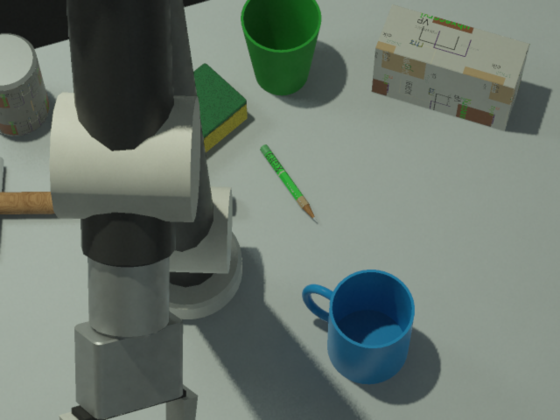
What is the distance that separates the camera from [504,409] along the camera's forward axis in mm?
1671

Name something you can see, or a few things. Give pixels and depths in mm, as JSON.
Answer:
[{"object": "cup", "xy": [281, 34], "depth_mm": 1846}, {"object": "box", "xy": [448, 66], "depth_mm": 1751}]

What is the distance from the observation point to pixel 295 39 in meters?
1.847

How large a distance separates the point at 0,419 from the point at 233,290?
0.927ft

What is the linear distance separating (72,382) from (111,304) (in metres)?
0.567

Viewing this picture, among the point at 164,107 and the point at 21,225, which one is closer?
the point at 164,107

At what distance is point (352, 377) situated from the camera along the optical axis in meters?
1.677

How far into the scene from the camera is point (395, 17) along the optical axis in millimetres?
1781

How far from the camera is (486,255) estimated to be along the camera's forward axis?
1752 mm

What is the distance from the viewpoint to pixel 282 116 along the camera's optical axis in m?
1.834

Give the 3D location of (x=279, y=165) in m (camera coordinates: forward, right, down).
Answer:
(1.793, -0.001, -0.050)

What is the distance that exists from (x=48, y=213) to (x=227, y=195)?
26.0 cm

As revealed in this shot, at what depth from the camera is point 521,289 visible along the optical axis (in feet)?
5.687

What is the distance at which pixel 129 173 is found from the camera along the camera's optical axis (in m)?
1.089

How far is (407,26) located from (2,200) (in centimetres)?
49.3

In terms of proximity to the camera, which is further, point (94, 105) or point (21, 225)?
point (21, 225)

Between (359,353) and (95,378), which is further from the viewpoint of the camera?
(359,353)

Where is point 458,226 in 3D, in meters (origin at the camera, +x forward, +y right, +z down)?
(1.769, 0.200, 0.018)
